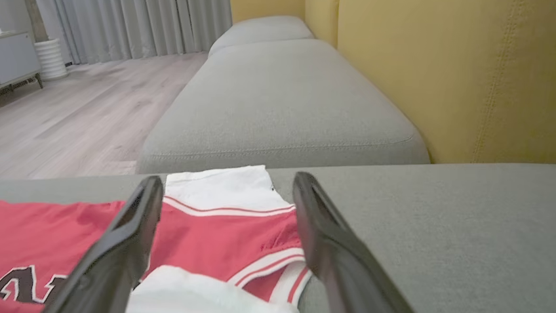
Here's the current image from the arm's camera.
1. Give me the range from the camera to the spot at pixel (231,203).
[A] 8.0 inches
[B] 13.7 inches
B
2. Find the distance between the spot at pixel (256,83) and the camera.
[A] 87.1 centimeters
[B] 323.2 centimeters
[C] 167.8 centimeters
A
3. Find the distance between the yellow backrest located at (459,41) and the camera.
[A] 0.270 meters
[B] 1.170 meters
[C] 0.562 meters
C
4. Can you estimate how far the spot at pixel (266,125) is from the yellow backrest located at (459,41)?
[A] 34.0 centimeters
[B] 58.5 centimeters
A
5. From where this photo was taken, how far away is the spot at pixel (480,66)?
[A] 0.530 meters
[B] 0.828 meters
A
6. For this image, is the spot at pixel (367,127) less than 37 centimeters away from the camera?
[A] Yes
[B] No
B
